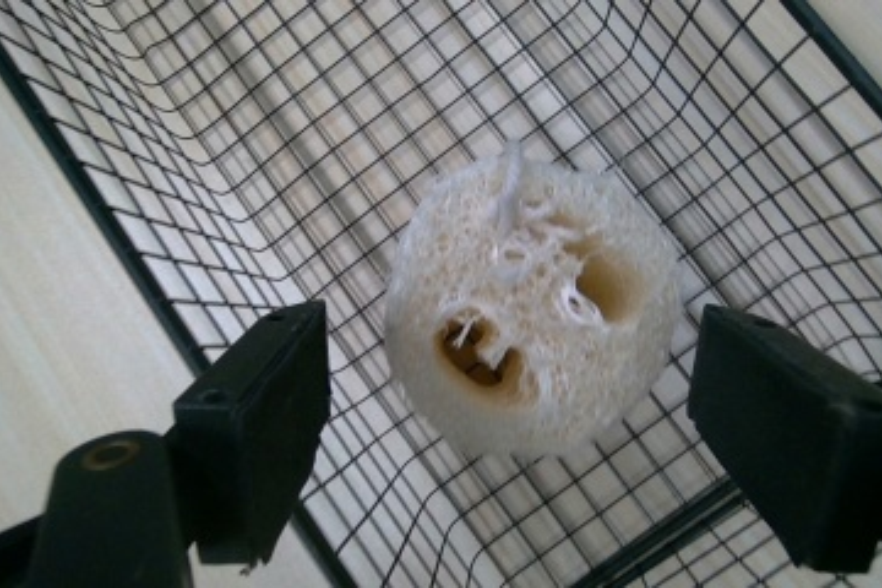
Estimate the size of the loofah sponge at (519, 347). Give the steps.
Physical span: about 5.8 cm
Endpoints: (490, 452), (569, 172)
Span in pixels = sqrt((569 - 490)^2 + (452 - 172)^2) = 291 px
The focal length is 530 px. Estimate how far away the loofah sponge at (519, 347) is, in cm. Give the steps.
Depth = focal length * physical span / span in pixels = 530 * 5.8 / 291 = 10.6 cm
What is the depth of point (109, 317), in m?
0.200
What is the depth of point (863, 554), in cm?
6.5
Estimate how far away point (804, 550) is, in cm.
6.7
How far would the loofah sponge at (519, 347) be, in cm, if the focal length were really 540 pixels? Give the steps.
Depth = focal length * physical span / span in pixels = 540 * 5.8 / 291 = 10.8 cm
